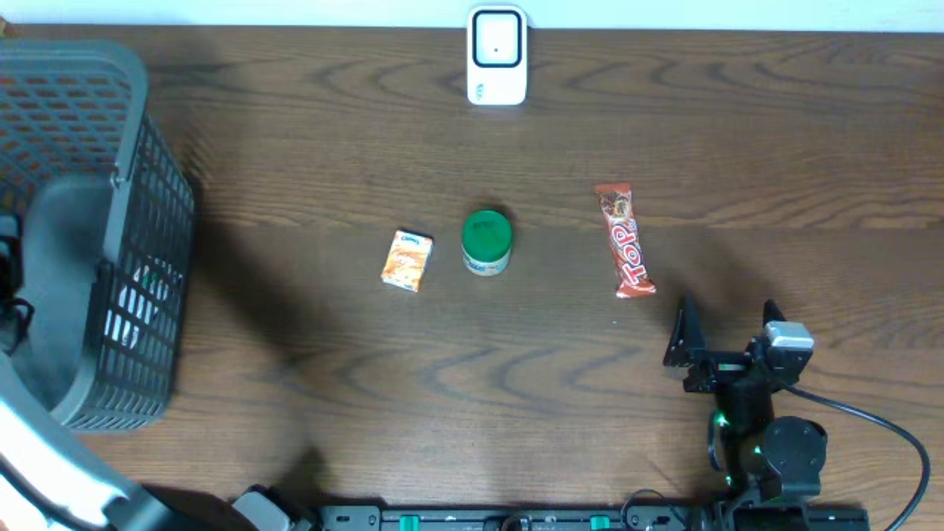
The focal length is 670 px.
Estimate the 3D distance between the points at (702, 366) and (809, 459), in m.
0.140
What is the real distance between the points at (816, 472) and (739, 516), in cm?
9.5
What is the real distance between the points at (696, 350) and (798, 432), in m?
0.127
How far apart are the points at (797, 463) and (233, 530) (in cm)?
46.3
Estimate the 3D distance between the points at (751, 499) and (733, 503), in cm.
2.3
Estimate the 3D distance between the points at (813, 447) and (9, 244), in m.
0.734
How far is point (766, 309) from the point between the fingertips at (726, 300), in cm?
4.8
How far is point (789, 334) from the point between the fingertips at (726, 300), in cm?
7.4
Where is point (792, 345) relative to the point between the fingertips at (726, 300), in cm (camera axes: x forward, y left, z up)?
-4.6, -5.4, -4.6
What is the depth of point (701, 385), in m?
0.720
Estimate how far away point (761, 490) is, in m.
0.625
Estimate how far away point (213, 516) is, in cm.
44.4
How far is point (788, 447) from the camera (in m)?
0.593
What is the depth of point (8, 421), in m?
0.414
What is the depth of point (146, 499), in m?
0.391
